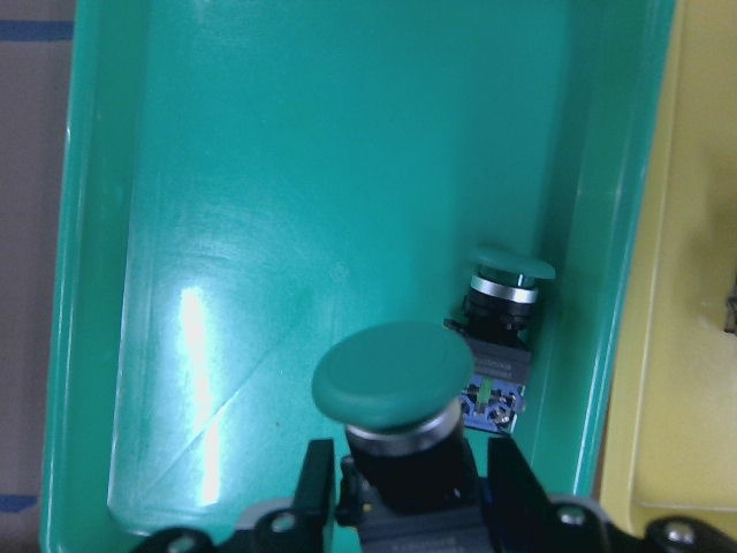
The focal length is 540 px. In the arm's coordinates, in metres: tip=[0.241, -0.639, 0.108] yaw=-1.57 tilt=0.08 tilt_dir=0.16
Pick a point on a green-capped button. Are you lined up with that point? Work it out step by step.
Green-capped button: at (393, 375)
Where the gripper would land: (398, 386)
Offset right in the image ≈ -0.006 m
Offset up in the image ≈ 0.036 m
Image right, in the arm's axes = (cos(yaw), sin(yaw)) = (cos(-1.57), sin(-1.57)) = (0.001, -1.000)
Image up, in the arm's axes = (-sin(yaw), cos(yaw)) = (1.000, 0.001)
Move = offset right · image right + offset up · image up = -0.006 · (0.001, -1.000) + 0.036 · (1.000, 0.001) = (0.036, 0.006) m
New position = tip + move = (0.241, -0.639) + (0.036, 0.006) = (0.277, -0.633) m
Length of the move = √(0.036² + 0.006²) = 0.036 m
Lined up (within 0.02 m)? 0.036 ≥ 0.02, so no
